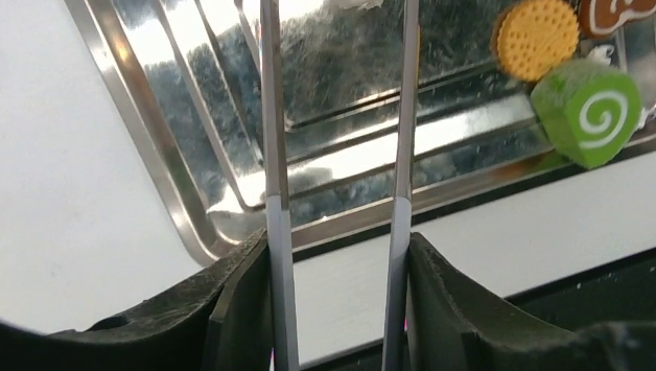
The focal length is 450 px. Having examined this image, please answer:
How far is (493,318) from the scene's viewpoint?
0.248ft

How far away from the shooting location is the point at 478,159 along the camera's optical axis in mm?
295

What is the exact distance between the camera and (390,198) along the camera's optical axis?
0.30 meters

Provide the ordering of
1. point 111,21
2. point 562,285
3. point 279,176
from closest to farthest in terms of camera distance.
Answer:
point 279,176, point 111,21, point 562,285

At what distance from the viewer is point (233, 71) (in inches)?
10.93

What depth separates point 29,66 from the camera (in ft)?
0.91

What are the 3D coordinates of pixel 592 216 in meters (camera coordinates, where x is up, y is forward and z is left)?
(-0.022, 0.311, -0.190)

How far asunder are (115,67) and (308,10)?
0.383ft

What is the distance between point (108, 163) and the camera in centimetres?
29.8

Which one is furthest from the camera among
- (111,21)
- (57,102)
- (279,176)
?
(57,102)

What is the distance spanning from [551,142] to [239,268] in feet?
0.84

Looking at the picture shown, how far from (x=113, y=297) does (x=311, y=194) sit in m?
0.16

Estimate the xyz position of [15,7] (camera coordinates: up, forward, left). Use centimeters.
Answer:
(10.1, 26.8, 17.7)

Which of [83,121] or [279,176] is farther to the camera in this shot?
[83,121]

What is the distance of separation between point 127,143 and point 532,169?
263mm

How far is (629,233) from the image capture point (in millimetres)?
316

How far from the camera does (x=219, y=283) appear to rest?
98mm

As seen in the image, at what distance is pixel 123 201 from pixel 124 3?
0.402ft

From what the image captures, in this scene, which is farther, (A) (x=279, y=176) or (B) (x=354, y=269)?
(B) (x=354, y=269)

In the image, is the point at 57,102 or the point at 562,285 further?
the point at 562,285

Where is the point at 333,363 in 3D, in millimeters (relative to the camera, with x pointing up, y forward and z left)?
(-138, 352, -5)

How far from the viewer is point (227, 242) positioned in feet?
1.02

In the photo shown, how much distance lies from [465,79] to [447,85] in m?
0.01
